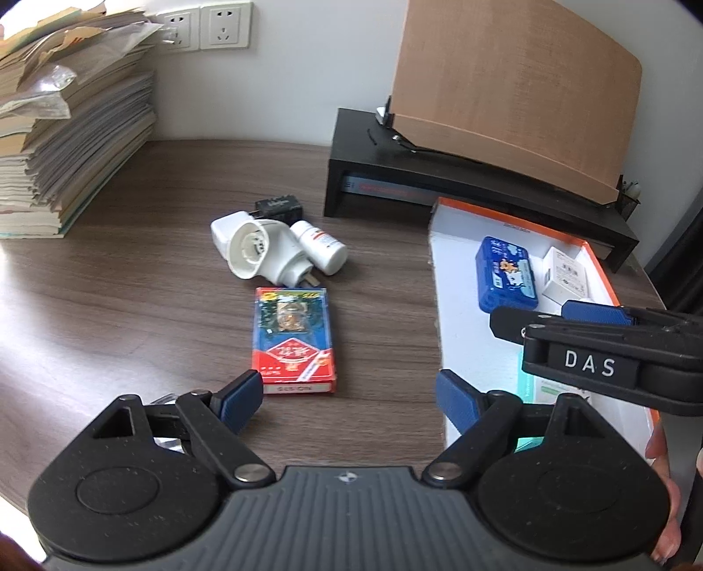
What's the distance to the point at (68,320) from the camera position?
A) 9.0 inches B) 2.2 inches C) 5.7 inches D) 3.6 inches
A) 9.0 inches

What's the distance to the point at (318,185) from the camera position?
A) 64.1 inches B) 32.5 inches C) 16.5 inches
C) 16.5 inches

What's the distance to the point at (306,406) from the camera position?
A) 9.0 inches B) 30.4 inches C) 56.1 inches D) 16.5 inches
A) 9.0 inches

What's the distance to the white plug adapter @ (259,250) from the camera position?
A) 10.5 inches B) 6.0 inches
A) 10.5 inches

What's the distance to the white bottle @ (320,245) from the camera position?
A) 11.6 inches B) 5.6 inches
A) 11.6 inches

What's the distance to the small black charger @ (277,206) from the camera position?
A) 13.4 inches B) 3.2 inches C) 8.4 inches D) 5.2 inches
A) 13.4 inches

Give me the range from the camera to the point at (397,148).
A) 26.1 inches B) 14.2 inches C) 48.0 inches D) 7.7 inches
B) 14.2 inches

